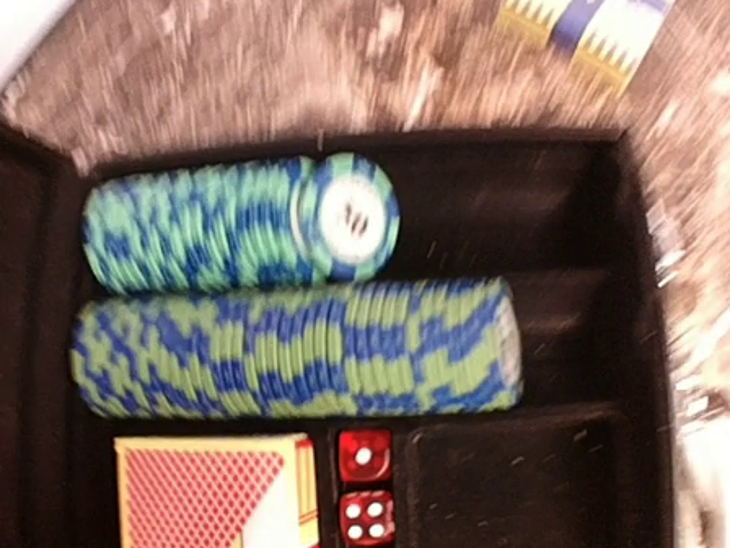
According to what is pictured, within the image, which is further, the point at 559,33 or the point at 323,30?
the point at 323,30

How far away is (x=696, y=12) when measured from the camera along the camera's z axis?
0.760 feet

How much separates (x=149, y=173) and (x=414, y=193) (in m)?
0.096

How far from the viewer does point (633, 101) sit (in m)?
0.219

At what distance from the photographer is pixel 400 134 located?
0.186 m

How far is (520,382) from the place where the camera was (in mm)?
176

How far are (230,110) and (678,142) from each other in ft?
0.639

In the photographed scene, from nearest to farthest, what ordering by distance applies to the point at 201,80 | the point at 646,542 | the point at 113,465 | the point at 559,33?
the point at 646,542, the point at 113,465, the point at 559,33, the point at 201,80

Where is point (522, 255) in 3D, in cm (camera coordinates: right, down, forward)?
(5.7, -0.7, 19.7)

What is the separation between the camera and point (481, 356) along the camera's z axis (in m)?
0.153

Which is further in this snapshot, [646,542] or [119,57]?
[119,57]

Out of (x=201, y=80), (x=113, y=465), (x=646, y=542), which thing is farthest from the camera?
(x=201, y=80)

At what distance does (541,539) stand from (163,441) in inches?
5.18

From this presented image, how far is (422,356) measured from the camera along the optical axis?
0.506ft

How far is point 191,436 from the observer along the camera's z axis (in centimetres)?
17.1

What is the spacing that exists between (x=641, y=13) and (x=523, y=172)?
103 mm

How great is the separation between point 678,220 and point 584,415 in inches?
3.81

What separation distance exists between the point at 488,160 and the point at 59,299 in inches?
6.13

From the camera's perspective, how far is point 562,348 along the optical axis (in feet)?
0.613

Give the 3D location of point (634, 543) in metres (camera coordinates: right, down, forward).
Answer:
(0.087, 0.085, 0.150)

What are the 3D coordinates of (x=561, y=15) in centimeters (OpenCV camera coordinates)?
(8.3, -11.0, 21.1)

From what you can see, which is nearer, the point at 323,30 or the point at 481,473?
the point at 481,473

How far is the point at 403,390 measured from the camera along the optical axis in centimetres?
15.6
